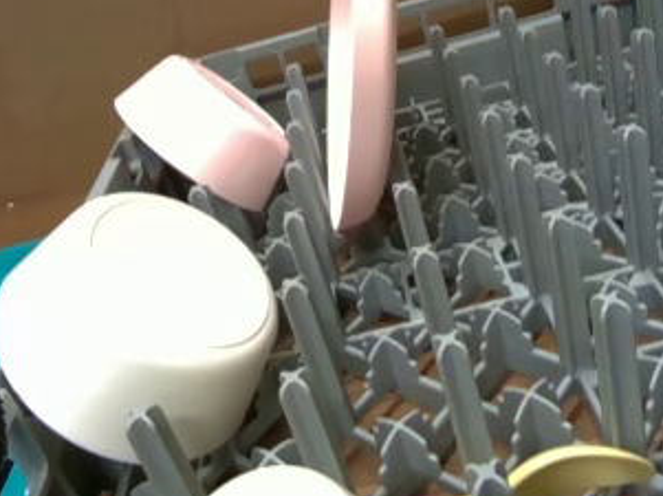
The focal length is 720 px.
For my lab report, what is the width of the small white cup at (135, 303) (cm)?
10.9cm
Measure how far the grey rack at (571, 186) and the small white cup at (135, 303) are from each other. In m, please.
0.276m
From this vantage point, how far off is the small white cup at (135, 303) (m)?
0.274m
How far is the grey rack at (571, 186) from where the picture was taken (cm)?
43.7cm
